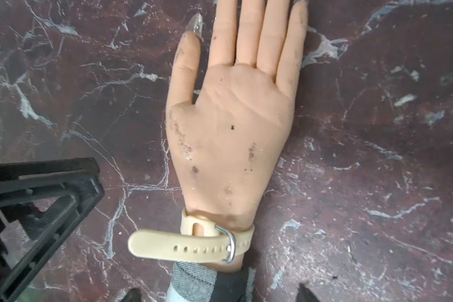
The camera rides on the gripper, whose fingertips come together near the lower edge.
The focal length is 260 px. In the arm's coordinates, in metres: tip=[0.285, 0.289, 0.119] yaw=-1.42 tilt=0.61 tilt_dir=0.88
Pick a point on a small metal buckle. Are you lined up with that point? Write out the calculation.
Small metal buckle: pixel (232, 254)
Spot straight below the gripper: (279, 224)
Gap right in the picture ≈ -0.019 m
Gap up in the picture ≈ -0.008 m
Picture right, in the arm's axes = (cos(yaw), sin(yaw)) = (cos(-1.42), sin(-1.42)) = (0.150, -0.989)
Picture up, in the arm's axes = (-sin(yaw), cos(yaw)) = (0.989, 0.150)
Move = gap right × picture right + gap up × picture up = -0.019 × (0.150, -0.989) + (-0.008) × (0.989, 0.150) = (-0.011, 0.018) m
New position = tip + move = (0.285, 0.289) + (-0.011, 0.018) = (0.274, 0.307) m
Distance to move = √((-0.011)² + 0.018²) = 0.021 m
Lined up (within 0.02 m)? 0.021 ≥ 0.02, so no
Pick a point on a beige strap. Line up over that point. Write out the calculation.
Beige strap: pixel (150, 244)
Spot straight below the gripper: (279, 224)
Gap right in the picture ≈ -0.050 m
Gap up in the picture ≈ 0.005 m, after correcting for the viewing angle (in raw pixels, the point is below the landing spot)
Picture right, in the arm's axes = (cos(yaw), sin(yaw)) = (cos(-1.42), sin(-1.42)) = (0.150, -0.989)
Picture up, in the arm's axes = (-sin(yaw), cos(yaw)) = (0.989, 0.150)
Move = gap right × picture right + gap up × picture up = -0.050 × (0.150, -0.989) + 0.005 × (0.989, 0.150) = (-0.003, 0.050) m
New position = tip + move = (0.285, 0.289) + (-0.003, 0.050) = (0.282, 0.339) m
Distance to move = √((-0.003)² + 0.050²) = 0.050 m
Lined up before the move (within 0.02 m)? 0.050 ≥ 0.02, so no
